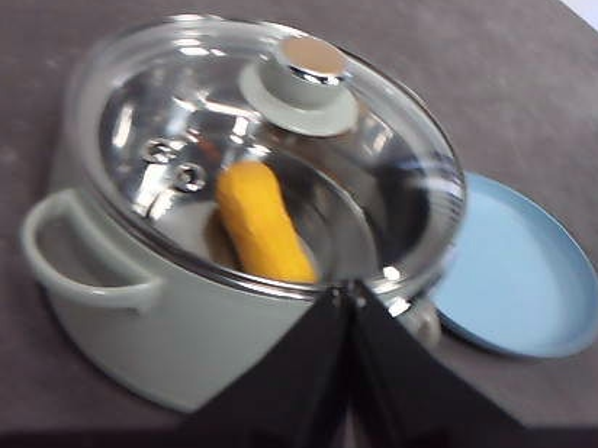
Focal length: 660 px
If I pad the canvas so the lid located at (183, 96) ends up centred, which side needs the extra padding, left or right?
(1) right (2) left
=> (2) left
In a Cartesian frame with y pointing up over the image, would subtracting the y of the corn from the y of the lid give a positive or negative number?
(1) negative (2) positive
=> (2) positive
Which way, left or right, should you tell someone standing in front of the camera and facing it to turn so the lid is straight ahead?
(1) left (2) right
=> (2) right
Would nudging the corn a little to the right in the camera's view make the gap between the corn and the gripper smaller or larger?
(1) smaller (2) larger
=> (1) smaller
